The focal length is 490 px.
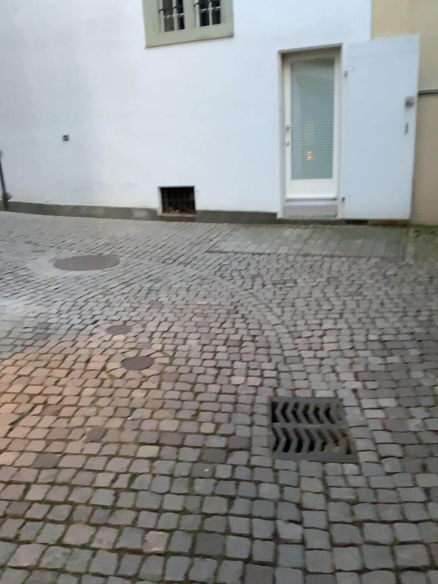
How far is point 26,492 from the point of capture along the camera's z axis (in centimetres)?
201

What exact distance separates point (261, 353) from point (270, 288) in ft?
3.92

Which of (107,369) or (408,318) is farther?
(408,318)

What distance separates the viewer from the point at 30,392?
2795 millimetres

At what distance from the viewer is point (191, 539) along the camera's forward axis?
1756 mm

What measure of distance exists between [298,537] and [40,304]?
3.21m

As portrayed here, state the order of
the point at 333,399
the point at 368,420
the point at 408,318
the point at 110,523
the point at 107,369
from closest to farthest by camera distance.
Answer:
1. the point at 110,523
2. the point at 368,420
3. the point at 333,399
4. the point at 107,369
5. the point at 408,318

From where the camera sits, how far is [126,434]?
239cm

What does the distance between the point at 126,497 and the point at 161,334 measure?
5.40 feet

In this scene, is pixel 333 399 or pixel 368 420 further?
pixel 333 399

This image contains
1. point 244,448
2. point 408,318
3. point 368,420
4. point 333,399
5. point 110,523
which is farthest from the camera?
point 408,318

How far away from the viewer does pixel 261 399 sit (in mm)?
2730

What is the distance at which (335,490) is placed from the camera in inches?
79.2

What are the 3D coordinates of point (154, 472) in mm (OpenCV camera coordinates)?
(-278, 773, 2122)

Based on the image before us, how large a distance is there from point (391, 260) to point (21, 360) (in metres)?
3.34

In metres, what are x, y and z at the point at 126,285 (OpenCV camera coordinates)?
(-0.86, -0.06, 4.59)

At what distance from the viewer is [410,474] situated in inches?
82.0

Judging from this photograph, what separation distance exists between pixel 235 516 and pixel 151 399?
980 millimetres

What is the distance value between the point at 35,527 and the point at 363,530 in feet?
3.94

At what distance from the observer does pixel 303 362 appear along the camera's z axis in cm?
313

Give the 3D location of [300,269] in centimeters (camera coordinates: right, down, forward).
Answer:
(78, -21, 466)

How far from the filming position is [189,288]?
14.7 feet
